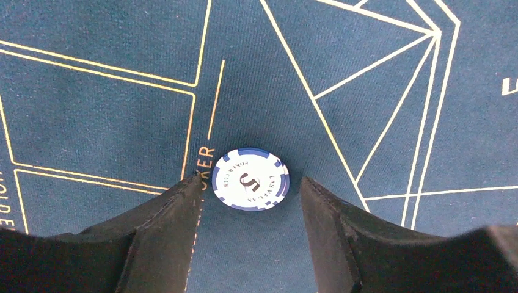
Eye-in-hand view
Quick check: width of the chip @ x=250, y=175? Tell me briefly.
=> Around 0.042 m across.
Need depth of the chip @ x=250, y=175 from the camera. Tell me briefly.
=> About 0.142 m from the camera.
